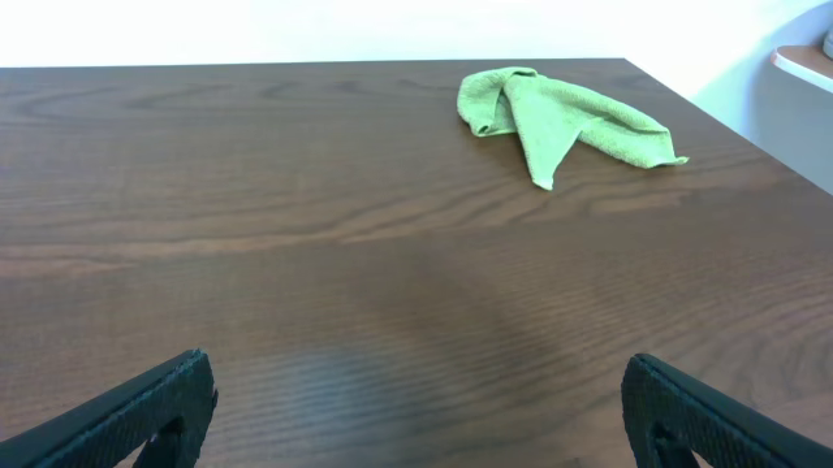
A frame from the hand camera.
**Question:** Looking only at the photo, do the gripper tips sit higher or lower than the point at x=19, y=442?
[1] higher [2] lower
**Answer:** 1

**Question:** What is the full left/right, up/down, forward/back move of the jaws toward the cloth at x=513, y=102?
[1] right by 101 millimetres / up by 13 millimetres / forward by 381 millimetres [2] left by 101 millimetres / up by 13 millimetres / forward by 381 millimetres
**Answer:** 1

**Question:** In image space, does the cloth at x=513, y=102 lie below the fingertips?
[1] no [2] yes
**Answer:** 1

